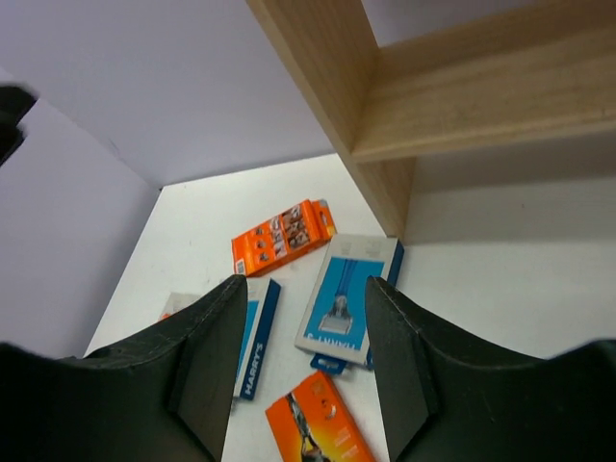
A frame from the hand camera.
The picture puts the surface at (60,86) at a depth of 77 centimeters.
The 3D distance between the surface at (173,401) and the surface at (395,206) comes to 52 centimeters.
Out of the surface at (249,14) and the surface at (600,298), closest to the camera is the surface at (600,298).
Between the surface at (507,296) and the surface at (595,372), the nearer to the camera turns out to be the surface at (595,372).
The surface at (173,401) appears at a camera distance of 7 centimeters.
